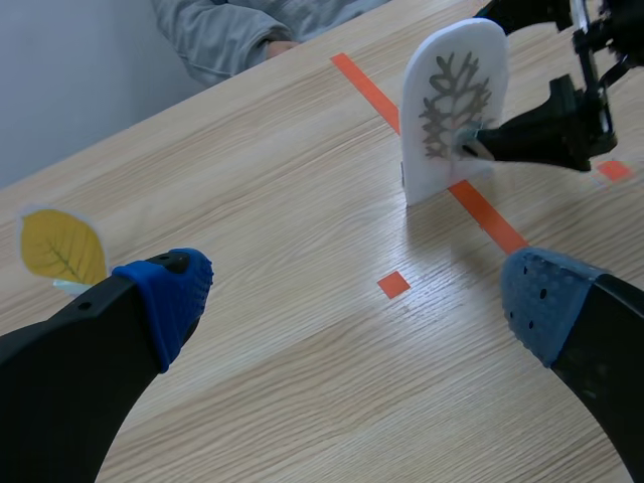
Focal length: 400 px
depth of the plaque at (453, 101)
0.288m

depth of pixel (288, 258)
0.367m

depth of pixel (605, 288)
0.078m

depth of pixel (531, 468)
0.243m

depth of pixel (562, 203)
0.333m

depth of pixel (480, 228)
0.338m

